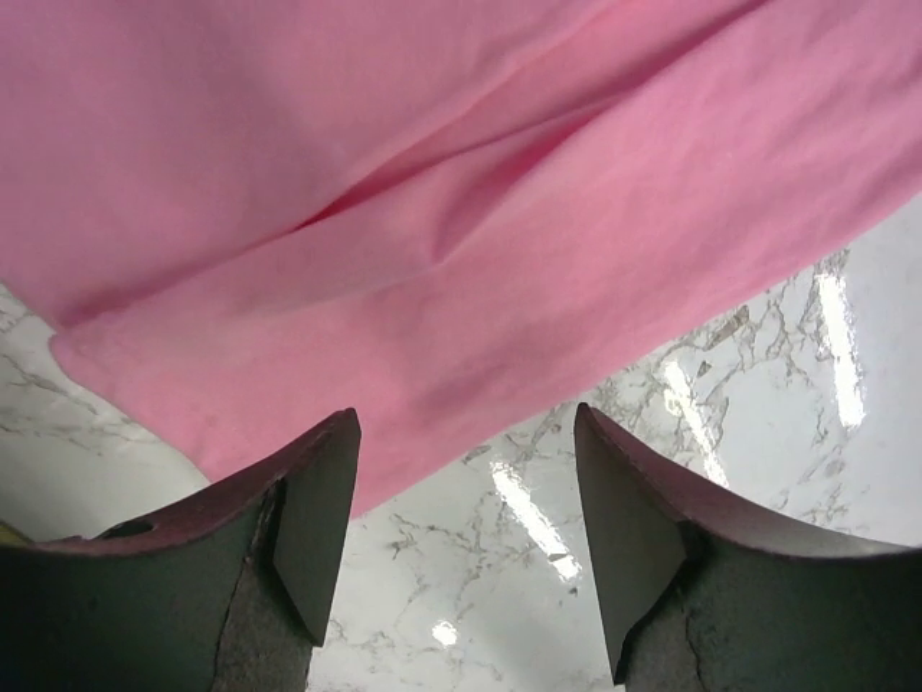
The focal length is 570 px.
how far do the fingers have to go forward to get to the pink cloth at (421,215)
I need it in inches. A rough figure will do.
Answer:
3
